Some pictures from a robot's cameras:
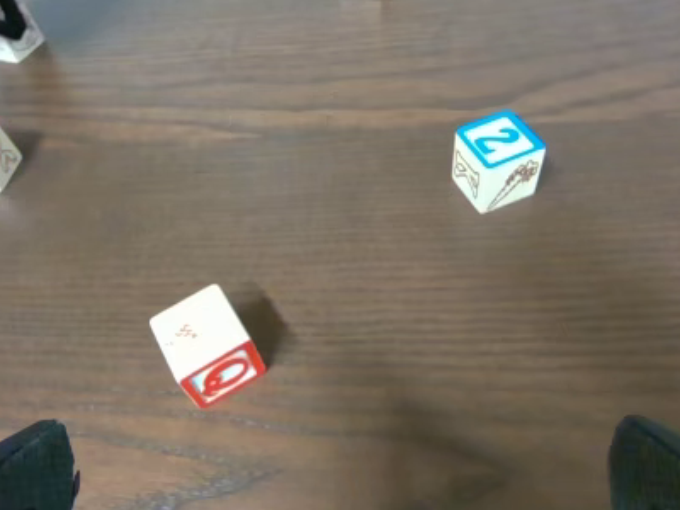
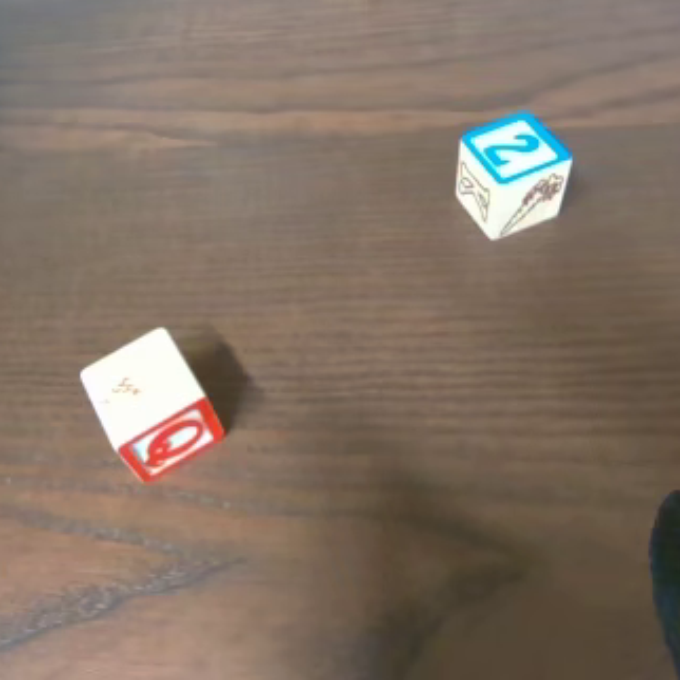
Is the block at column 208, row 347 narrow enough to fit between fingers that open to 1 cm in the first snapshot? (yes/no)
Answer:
no
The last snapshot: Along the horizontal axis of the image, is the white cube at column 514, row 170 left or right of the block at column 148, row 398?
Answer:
right
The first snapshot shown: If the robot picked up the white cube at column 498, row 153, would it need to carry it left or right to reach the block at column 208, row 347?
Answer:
left
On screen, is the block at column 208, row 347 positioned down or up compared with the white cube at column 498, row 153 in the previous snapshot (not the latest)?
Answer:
down
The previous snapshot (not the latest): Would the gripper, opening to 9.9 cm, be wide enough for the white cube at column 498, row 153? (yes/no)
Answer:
yes
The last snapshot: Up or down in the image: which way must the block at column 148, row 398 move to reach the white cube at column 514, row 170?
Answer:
up
